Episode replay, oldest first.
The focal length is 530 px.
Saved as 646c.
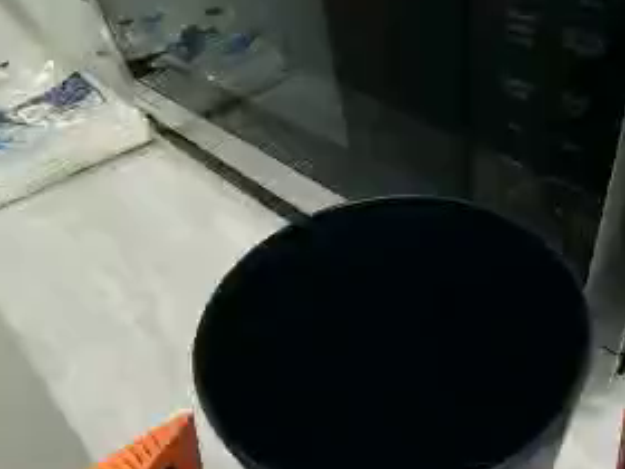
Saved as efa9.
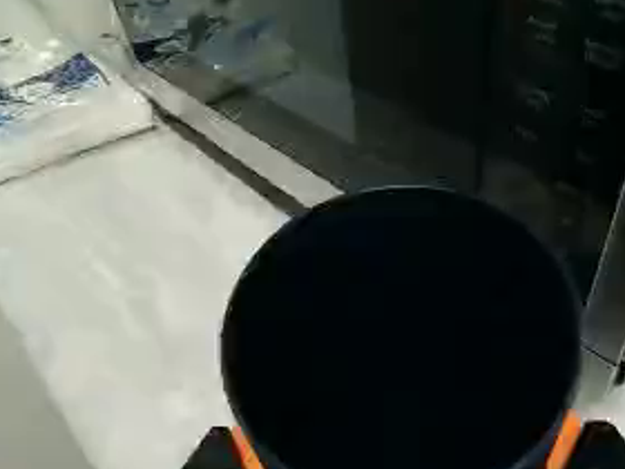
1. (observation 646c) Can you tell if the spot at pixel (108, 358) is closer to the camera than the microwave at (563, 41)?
no
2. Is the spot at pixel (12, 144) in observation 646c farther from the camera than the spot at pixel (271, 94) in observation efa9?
yes
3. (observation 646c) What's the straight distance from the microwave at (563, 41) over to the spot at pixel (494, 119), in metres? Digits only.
0.04
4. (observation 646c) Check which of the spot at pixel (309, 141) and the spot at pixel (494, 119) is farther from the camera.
spot at pixel (309, 141)
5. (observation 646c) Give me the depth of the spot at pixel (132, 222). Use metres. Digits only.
0.45
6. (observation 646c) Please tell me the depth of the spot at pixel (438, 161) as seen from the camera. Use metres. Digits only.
0.25
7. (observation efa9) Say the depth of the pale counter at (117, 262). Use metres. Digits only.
0.40
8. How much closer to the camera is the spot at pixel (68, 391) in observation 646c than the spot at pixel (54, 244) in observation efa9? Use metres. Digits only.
0.10
